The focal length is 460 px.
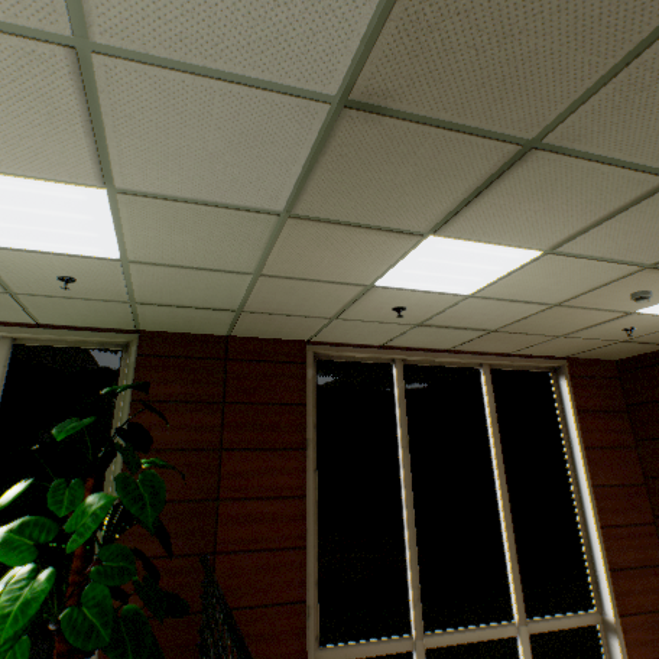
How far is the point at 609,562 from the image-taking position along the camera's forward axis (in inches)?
252

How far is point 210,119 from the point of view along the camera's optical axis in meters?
1.98

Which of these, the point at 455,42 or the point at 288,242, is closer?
the point at 455,42

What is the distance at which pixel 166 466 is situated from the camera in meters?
4.31

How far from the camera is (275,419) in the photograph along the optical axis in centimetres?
548

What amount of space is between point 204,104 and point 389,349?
4.67m

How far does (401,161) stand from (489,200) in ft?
2.32

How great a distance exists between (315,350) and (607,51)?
14.8ft

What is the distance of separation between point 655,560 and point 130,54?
827 cm

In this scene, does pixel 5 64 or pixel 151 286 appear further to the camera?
pixel 151 286

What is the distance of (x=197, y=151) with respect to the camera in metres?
2.19

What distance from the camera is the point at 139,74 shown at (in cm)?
173

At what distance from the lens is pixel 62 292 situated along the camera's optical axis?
159 inches

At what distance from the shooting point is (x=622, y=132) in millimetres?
2144

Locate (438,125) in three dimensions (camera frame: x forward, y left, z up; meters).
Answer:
(2.08, -0.50, 0.96)

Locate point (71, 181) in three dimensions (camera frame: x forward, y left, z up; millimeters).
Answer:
(2412, 1401, 809)

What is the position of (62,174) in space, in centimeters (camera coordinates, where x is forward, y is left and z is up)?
(235, 141, 83)

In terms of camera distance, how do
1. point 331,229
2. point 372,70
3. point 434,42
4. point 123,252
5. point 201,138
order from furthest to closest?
point 123,252
point 331,229
point 201,138
point 372,70
point 434,42

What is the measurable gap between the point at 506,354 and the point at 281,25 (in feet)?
19.9

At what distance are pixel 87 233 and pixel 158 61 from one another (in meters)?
1.65

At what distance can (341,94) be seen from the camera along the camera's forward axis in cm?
188

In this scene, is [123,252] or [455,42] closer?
[455,42]

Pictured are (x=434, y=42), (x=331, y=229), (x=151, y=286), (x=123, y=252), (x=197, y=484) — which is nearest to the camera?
(x=434, y=42)
